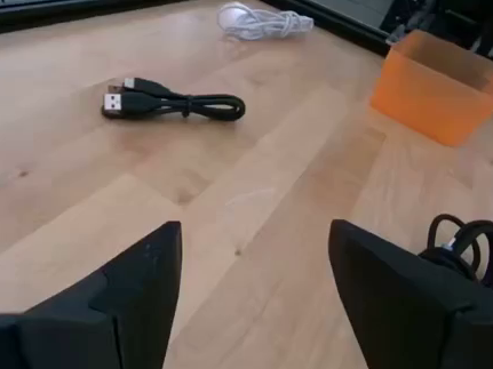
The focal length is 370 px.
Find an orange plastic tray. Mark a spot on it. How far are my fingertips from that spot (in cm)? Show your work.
Where the fingertips would meet: at (253, 241), depth ~ 11.0 cm
Orange plastic tray: at (440, 86), depth ~ 38.7 cm
Forward = object depth - fingertip depth = 38.7 - 11.0 = 27.7 cm
Right of the fingertips ~ 22.3 cm
Down from the fingertips ~ -11.5 cm
Distance = sqrt(forward**2 + right**2 + down**2) = sqrt(27.7**2 + 22.3**2 + (-11.5)**2) = 37.4 cm
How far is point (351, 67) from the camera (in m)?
0.536
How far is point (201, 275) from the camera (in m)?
0.205
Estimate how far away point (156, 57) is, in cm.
39.5
